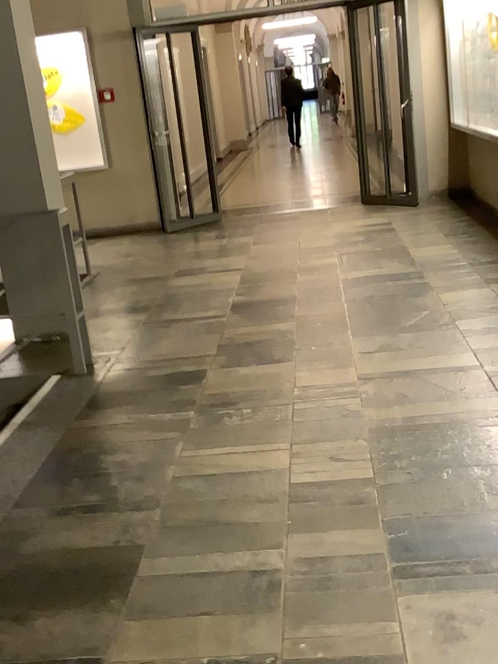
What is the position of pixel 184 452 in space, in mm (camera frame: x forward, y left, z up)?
(3554, 266, -495)

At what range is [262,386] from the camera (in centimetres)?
419

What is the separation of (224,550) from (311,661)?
2.08 feet

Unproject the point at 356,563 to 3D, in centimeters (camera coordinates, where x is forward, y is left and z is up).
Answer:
(258, -32, -69)

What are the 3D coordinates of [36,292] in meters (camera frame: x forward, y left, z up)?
(4.73, 1.17, 0.22)

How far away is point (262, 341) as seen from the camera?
486 centimetres

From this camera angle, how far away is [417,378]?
158 inches

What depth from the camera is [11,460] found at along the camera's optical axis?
370cm

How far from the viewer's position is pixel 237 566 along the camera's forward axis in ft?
8.67

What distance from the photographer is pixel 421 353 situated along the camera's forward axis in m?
4.34

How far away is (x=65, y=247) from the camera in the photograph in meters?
4.67

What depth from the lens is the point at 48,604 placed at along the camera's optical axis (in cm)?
255

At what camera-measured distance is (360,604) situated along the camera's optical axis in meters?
2.38
